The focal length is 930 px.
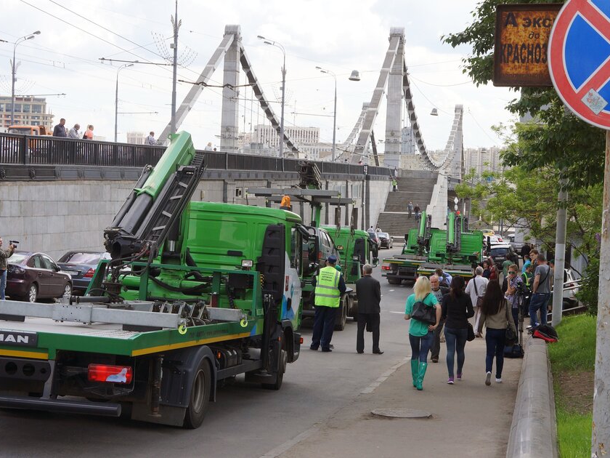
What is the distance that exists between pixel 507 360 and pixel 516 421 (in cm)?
793

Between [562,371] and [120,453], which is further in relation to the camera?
[562,371]

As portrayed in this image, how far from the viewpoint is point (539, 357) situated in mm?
14409

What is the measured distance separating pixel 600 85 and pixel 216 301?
787 cm

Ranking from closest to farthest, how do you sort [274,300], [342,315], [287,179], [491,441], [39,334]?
1. [39,334]
2. [491,441]
3. [274,300]
4. [342,315]
5. [287,179]

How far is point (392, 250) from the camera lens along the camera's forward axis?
70124 mm

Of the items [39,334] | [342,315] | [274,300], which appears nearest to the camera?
[39,334]

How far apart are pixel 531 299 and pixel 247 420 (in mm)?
12733

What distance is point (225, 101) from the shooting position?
2938 inches

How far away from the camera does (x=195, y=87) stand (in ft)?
260

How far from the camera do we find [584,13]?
151 inches

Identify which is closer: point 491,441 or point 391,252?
point 491,441

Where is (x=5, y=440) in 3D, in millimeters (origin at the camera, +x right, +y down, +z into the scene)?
(-2794, 1975, 8709)

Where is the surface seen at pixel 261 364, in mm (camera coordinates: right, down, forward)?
(-556, 1745, 11991)

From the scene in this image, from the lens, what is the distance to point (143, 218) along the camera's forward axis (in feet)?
33.3

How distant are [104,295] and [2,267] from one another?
39.9 feet

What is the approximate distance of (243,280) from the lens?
11485mm

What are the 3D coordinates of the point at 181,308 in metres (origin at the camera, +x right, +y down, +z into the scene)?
(-1.27, 0.81, 9.54)

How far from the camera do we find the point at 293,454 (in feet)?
28.8

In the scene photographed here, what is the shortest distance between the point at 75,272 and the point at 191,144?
16157 millimetres

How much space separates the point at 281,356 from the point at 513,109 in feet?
16.5

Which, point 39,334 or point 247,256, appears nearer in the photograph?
point 39,334

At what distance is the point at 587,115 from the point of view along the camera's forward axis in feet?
12.3
